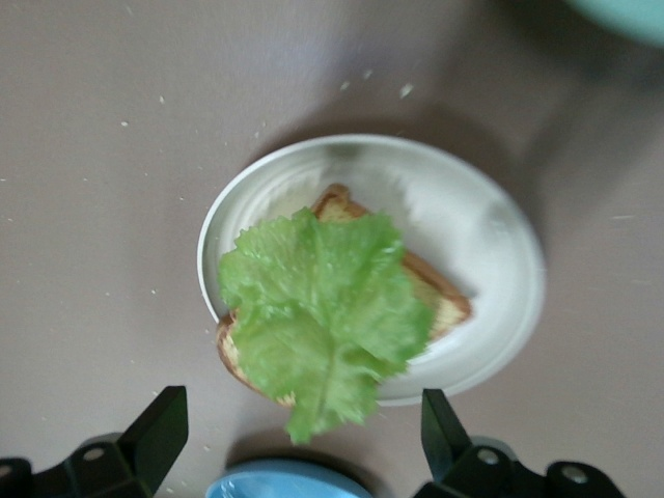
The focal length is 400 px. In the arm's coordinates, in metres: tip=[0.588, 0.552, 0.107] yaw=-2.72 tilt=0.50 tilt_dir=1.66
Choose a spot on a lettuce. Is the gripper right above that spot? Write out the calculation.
Lettuce: at (321, 301)
Spot straight below the gripper: (328, 317)
Gap right in the image: about -0.004 m
Gap up in the image: about 0.008 m
Image right, in the arm's axes = (cos(yaw), sin(yaw)) = (cos(-2.72), sin(-2.72)) = (-0.912, -0.409)
Image up, in the arm's axes = (-sin(yaw), cos(yaw)) = (0.409, -0.912)
Move = gap right * image right + gap up * image up = -0.004 * (-0.912, -0.409) + 0.008 * (0.409, -0.912) = (0.007, -0.006) m
New position = tip + move = (0.588, 0.552) + (0.007, -0.006) = (0.595, 0.546) m
Length of the move = sqrt(0.007^2 + (-0.006)^2) = 0.009 m
Lined up (within 0.02 m)? 0.009 < 0.02, so yes
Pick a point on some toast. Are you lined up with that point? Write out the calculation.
Toast: at (444, 301)
Spot straight below the gripper: (328, 317)
Gap right in the image: about 0.062 m
Gap up in the image: about -0.017 m, after correcting for the viewing angle (in raw pixels, the point is above the landing spot)
Image right, in the arm's axes = (cos(yaw), sin(yaw)) = (cos(-2.72), sin(-2.72)) = (-0.912, -0.409)
Image up, in the arm's axes = (-sin(yaw), cos(yaw)) = (0.409, -0.912)
Move = gap right * image right + gap up * image up = 0.062 * (-0.912, -0.409) + (-0.017) * (0.409, -0.912) = (-0.063, -0.010) m
New position = tip + move = (0.588, 0.552) + (-0.063, -0.010) = (0.525, 0.542) m
Length of the move = sqrt((-0.063)^2 + (-0.010)^2) = 0.064 m
Lined up (within 0.02 m)? 0.064 >= 0.02, so no
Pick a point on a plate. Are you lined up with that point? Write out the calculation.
Plate: at (488, 228)
Spot straight below the gripper: (328, 317)
Gap right in the image: about 0.080 m
Gap up in the image: about 0.028 m
Image right, in the arm's axes = (cos(yaw), sin(yaw)) = (cos(-2.72), sin(-2.72)) = (-0.912, -0.409)
Image up, in the arm's axes = (-sin(yaw), cos(yaw)) = (0.409, -0.912)
Move = gap right * image right + gap up * image up = 0.080 * (-0.912, -0.409) + 0.028 * (0.409, -0.912) = (-0.062, -0.058) m
New position = tip + move = (0.588, 0.552) + (-0.062, -0.058) = (0.526, 0.494) m
Length of the move = sqrt((-0.062)^2 + (-0.058)^2) = 0.085 m
Lined up (within 0.02 m)? 0.085 >= 0.02, so no
